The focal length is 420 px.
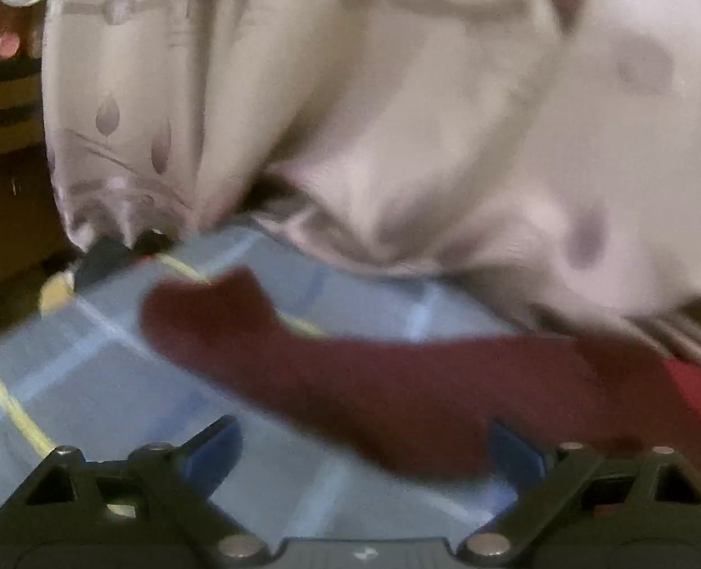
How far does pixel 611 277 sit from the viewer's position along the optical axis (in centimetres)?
41.4

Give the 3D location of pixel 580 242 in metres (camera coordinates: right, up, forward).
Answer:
(0.267, 0.053, 0.441)

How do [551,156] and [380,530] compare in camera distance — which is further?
[551,156]

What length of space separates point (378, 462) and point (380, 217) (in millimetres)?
235

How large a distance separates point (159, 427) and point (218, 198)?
314 millimetres

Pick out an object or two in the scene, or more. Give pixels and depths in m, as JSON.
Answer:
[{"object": "blue checked cloth", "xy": [86, 390], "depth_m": 0.230}, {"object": "pale patterned fabric", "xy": [370, 114], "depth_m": 0.473}, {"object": "dark red sock", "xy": [370, 390], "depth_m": 0.267}]

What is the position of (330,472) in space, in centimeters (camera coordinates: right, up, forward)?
(-1.2, -10.6, 22.3)

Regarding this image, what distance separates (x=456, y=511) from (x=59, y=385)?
10.34 inches

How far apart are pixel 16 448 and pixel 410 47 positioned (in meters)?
0.531

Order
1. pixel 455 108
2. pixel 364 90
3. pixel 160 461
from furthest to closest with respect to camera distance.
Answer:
pixel 364 90
pixel 455 108
pixel 160 461

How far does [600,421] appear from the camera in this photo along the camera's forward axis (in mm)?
245

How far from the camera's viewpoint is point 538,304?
1.310 ft

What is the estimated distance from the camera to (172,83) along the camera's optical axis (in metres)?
0.546

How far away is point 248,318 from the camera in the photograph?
310 millimetres

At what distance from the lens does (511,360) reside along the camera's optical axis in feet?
1.021

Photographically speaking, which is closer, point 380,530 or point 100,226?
point 380,530

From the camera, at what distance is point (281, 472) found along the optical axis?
0.710 feet

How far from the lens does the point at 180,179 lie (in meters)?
0.627
